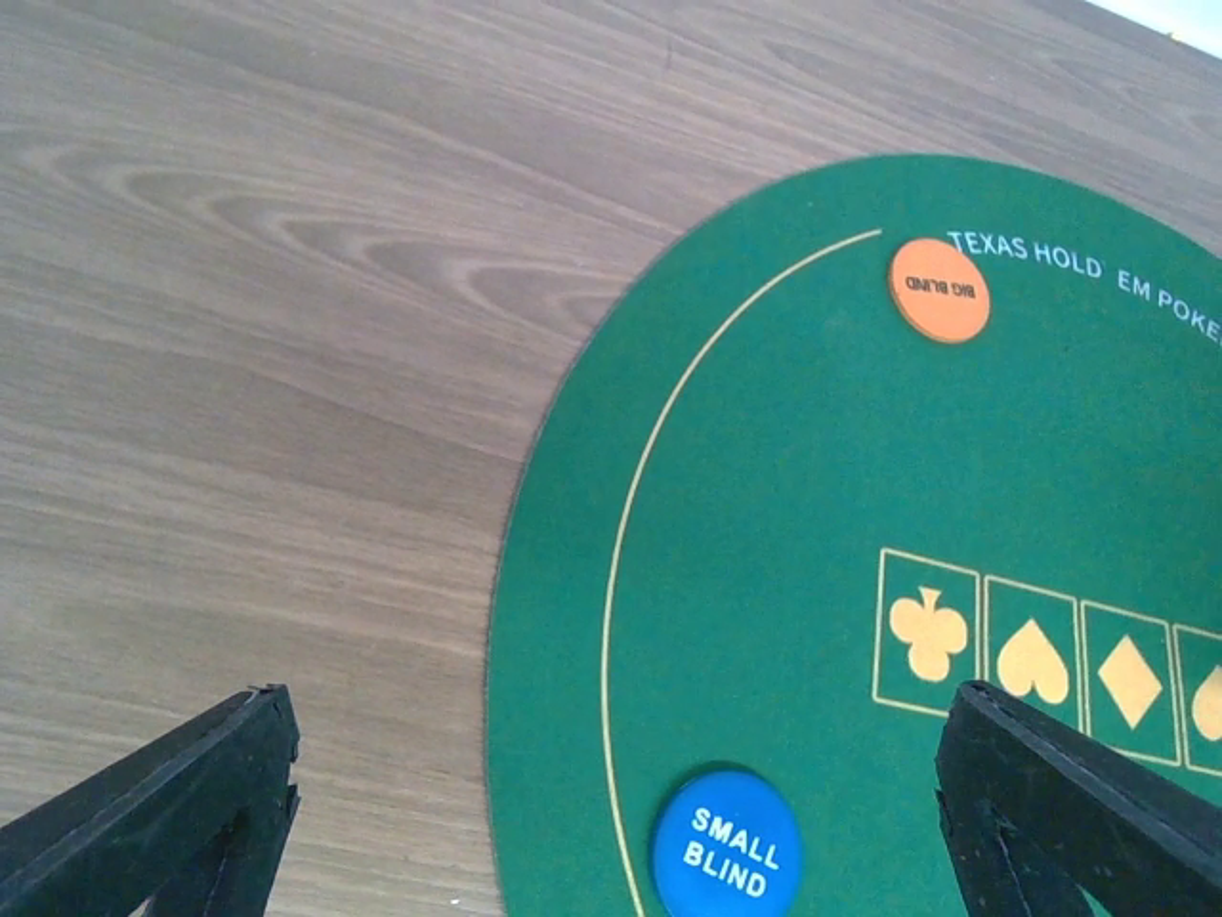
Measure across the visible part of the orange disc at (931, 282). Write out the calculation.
Real span ≈ 4.9 cm
Endpoints: (899, 250), (980, 331)
Span in pixels = √((980 - 899)² + (331 - 250)²) = 115 px
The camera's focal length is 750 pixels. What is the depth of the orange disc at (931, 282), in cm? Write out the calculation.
Distance = focal length × real span / span in pixels = 750 × 4.9 / 115 = 32.0 cm
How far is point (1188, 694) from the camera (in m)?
0.293
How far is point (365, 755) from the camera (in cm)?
21.3
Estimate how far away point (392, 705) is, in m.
0.219
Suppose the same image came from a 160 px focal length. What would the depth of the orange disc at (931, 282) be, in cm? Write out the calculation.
Distance = focal length × real span / span in pixels = 160 × 4.9 / 115 = 6.8 cm
